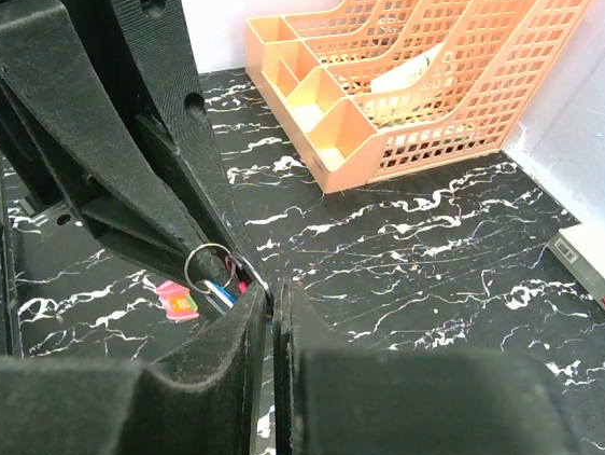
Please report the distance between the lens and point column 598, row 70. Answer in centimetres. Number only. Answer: 56.8
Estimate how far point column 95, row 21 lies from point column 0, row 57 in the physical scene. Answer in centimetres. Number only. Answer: 3.2
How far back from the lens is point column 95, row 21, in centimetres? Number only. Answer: 12.3
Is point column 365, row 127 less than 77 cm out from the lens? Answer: yep
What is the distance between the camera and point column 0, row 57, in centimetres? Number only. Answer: 10.1
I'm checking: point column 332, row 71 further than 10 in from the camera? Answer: yep
